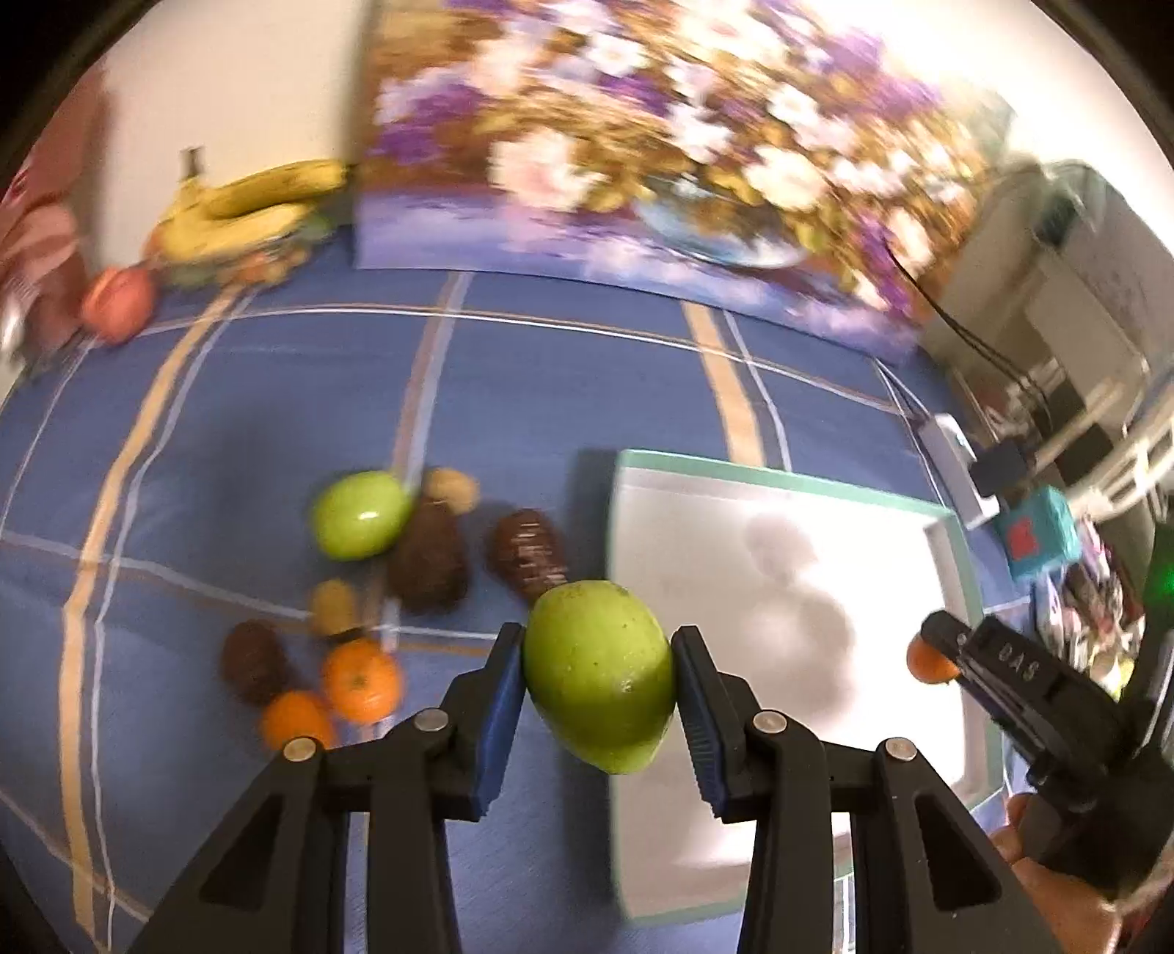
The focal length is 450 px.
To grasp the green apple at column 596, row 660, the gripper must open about 3.5 centimeters.
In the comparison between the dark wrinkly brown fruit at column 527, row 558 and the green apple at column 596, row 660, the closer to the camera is the green apple.
